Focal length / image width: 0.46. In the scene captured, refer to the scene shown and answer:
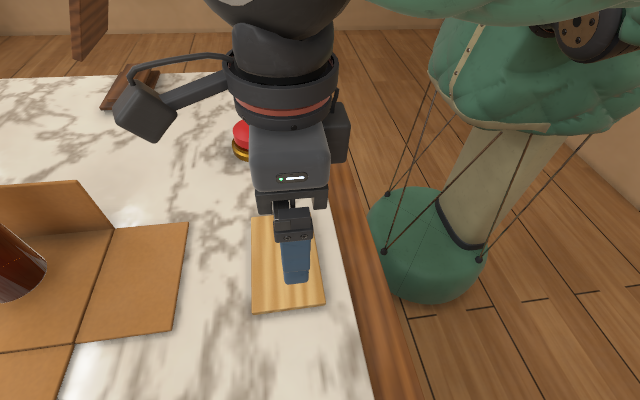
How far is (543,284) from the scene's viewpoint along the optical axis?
1.371m

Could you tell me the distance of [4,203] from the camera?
0.326 metres

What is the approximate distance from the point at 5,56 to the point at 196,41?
157.1 centimetres

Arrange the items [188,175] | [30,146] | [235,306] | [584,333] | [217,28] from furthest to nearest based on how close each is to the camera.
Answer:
[217,28] → [584,333] → [30,146] → [188,175] → [235,306]

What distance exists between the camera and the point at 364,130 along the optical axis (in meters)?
2.101

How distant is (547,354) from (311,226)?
143.7cm

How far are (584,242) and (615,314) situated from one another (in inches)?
14.76

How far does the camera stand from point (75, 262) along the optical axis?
34.9 cm

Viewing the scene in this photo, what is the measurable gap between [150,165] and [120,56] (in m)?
2.952

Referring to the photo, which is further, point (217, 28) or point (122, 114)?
point (217, 28)

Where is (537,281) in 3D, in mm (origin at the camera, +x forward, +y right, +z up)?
(1380, 987, -370)

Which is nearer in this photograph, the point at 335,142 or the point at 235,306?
the point at 335,142

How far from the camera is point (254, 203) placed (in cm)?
42.9

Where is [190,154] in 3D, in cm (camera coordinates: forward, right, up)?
(49.3, -21.0, 7.4)

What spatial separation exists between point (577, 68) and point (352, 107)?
5.693ft

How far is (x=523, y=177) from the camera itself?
91.9 cm

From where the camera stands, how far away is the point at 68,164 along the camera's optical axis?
1.532 feet

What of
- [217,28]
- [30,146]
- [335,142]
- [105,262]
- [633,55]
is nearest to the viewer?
[335,142]

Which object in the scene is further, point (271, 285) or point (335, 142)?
point (271, 285)

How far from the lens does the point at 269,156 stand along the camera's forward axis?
0.170 m

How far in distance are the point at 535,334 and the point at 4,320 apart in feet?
5.097

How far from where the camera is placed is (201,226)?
0.399 meters

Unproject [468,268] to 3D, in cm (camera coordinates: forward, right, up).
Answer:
(116.7, 57.0, -26.3)
